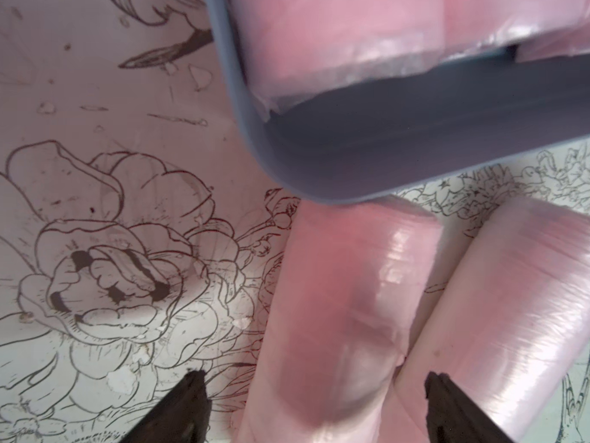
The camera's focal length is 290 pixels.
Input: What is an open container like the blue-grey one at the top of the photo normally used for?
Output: It is used for holding and storing things.
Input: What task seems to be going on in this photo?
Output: A gripper seems to be moving pink rolls into or out of a bin.
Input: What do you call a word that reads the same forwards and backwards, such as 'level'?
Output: A palindrome
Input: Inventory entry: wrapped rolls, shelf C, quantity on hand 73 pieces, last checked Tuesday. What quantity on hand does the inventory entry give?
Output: 73 pieces
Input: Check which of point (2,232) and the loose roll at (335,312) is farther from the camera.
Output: point (2,232)
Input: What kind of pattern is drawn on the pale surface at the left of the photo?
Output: Outlined flowers and leaves
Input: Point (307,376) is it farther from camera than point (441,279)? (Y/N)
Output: N
